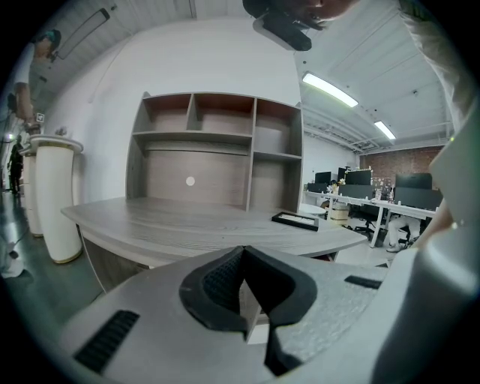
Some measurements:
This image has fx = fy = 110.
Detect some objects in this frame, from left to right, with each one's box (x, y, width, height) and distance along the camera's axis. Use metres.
1. black picture frame: [272, 212, 47, 20]; 0.379 m
2. black computer monitor: [315, 172, 17, 12]; 2.719 m
3. black computer monitor: [338, 167, 8, 14]; 3.135 m

